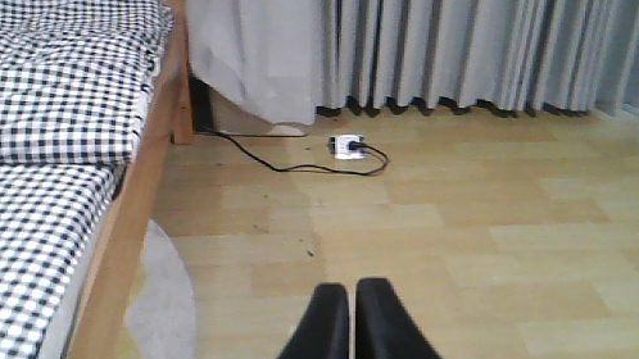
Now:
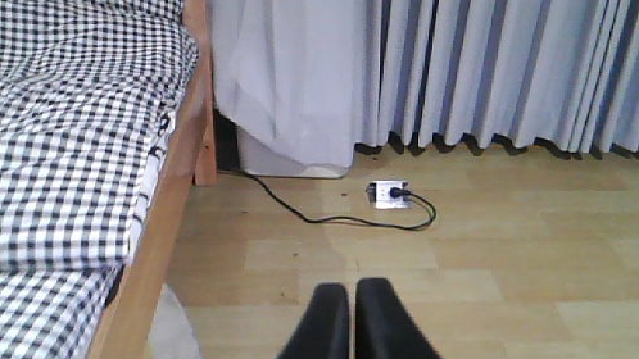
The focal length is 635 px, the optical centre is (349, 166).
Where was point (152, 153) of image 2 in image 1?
[142, 88]
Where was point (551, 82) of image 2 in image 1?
[488, 48]
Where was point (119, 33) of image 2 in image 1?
[105, 0]
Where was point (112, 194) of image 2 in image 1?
[115, 108]
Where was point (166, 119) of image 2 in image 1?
[152, 63]
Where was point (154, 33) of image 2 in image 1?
[135, 0]
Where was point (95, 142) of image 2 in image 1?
[98, 72]
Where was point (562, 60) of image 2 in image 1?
[497, 28]
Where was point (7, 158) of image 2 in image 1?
[30, 81]
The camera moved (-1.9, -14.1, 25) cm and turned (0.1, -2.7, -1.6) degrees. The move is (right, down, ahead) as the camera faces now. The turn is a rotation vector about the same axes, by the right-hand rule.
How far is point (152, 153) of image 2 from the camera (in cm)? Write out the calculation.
Same point in image 1: (142, 88)
Lens distortion: small
Corrected for the turn = (142, 88) rotated by (-0.1, 2.7, 1.6) degrees = (177, 85)
Shift in y = 85 - 153 = -68 px
Pixels from centre = 85 - 166 = -81 px
Depth = (focal length * move down - pixels from centre * move ahead) / shift = (635 * (-14.1) - (-81) * 25) / (-68) = (-8953.5 - (-2025)) / (-68) = -6928.5 / (-68) = 101.9 cm
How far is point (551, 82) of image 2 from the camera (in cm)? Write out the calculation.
Same point in image 1: (488, 48)
Lens distortion: small
Corrected for the turn = (488, 48) rotated by (-0.1, 2.7, 1.6) degrees = (523, 52)
Shift in y = 52 - 82 = -30 px
Pixels from centre = 52 - 166 = -114 px
Depth = (focal length * move down - pixels from centre * move ahead) / shift = (635 * (-14.1) - (-114) * 25) / (-30) = (-8953.5 - (-2850)) / (-30) = -6103.5 / (-30) = 203.4 cm
